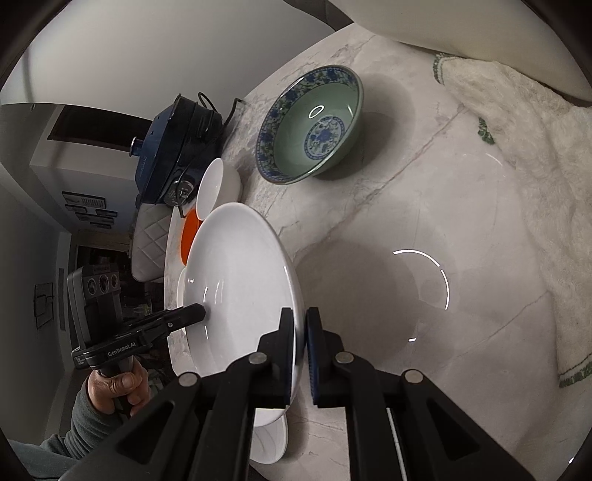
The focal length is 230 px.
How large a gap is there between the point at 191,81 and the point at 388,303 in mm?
1144

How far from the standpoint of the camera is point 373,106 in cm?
19.5

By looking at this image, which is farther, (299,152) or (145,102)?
(145,102)

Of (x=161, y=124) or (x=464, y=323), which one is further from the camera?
(x=161, y=124)

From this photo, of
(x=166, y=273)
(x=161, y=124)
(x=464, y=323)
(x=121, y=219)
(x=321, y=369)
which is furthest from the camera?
(x=121, y=219)

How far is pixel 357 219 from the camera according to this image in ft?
0.663

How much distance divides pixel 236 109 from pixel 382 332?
571 millimetres

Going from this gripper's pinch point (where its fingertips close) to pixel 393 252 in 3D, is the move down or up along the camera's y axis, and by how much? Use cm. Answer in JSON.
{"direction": "up", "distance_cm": 4.0}

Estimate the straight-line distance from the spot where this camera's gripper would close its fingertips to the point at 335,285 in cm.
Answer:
9.1

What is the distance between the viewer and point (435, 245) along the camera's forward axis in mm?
148

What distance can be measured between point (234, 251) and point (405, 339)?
15.9cm

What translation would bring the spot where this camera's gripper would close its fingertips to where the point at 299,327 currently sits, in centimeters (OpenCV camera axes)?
(0.0, -0.3, -2.5)

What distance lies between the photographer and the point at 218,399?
0.056 metres

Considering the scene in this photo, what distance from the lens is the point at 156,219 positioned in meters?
1.115

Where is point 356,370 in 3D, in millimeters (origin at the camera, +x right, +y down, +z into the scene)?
(20, 39, 70)

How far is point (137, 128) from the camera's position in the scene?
1.643 meters

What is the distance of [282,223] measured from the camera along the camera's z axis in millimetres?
280

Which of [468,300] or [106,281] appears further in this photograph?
[106,281]

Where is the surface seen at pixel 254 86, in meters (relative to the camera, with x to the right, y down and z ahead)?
(-0.189, -0.762, 0.792)

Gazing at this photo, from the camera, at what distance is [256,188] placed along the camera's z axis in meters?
0.335

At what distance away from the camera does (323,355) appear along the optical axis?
0.081m

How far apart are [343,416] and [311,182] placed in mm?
256

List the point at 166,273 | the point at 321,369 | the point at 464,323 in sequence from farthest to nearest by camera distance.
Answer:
the point at 166,273 > the point at 464,323 > the point at 321,369

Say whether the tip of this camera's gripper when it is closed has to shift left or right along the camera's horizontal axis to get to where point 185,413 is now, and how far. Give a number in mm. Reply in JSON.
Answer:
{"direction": "left", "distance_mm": 33}

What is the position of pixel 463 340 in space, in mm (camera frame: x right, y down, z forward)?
(119, 61, 122)

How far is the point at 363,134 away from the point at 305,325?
198 millimetres

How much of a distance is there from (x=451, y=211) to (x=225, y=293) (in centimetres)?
20.6
